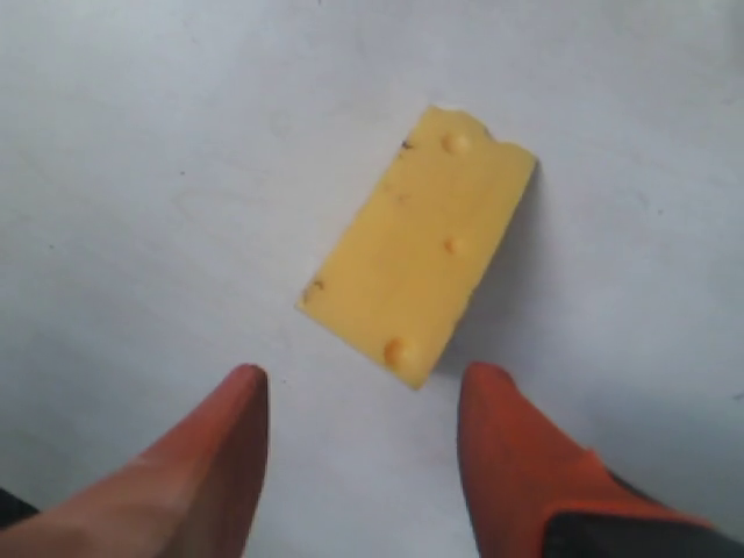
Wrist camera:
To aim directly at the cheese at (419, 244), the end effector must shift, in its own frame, up.
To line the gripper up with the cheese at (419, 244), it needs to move 1.2 cm right.
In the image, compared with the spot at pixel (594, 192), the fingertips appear lower.
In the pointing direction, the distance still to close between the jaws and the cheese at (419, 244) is 2.3 cm.
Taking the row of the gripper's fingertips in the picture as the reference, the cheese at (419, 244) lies above it.
